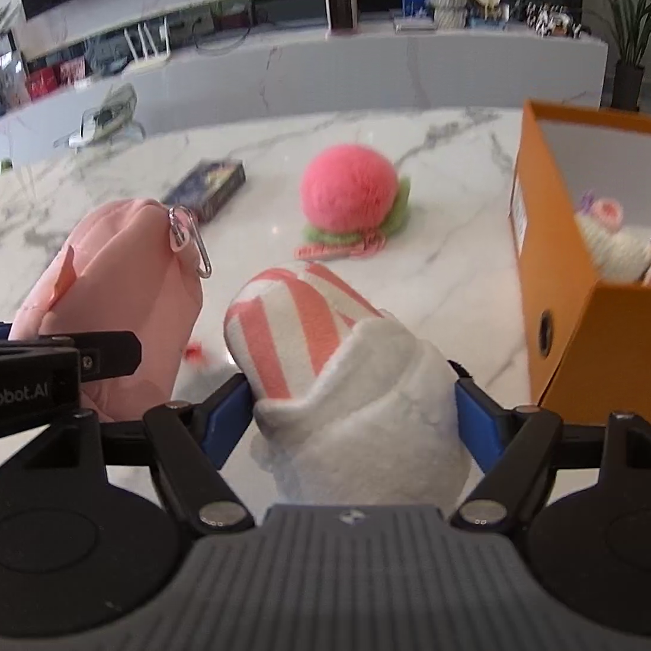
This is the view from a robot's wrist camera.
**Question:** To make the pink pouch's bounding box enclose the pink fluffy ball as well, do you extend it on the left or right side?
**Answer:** right

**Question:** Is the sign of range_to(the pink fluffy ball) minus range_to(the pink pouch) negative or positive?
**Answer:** positive

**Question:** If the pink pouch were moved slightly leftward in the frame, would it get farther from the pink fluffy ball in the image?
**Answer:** yes

